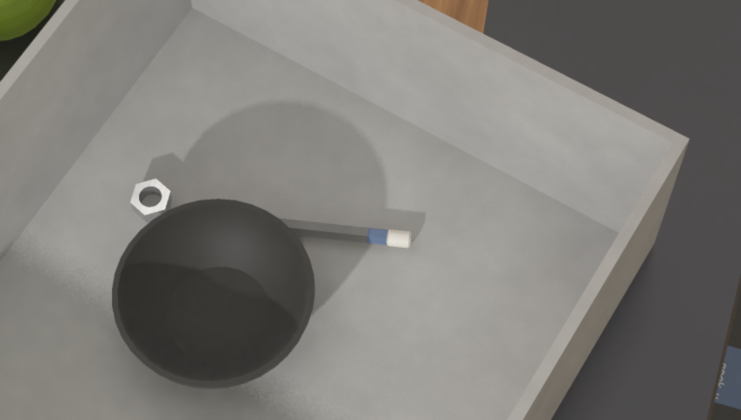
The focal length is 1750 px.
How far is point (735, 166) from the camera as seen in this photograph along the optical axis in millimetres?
961

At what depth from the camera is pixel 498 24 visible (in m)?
1.002

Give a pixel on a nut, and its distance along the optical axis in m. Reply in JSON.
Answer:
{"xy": [147, 191], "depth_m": 0.947}

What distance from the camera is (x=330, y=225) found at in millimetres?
934

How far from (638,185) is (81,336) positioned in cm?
29.9

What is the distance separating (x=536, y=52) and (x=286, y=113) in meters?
0.147

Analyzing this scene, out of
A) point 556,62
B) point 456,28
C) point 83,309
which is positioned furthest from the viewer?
point 556,62

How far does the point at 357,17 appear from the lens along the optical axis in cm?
90.3

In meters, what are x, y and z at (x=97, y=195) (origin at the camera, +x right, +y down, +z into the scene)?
(-0.148, -0.008, 0.952)

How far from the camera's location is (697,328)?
3.020 feet

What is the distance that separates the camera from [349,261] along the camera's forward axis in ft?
3.064

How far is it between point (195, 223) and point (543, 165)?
0.186 metres

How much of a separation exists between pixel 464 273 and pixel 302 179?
0.339 ft

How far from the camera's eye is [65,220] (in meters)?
0.945

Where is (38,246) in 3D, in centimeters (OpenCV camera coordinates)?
(-17.8, 1.9, 93.9)

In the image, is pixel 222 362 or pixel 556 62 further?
pixel 556 62

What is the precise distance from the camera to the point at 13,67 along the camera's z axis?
0.851m

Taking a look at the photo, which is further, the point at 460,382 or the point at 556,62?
the point at 556,62
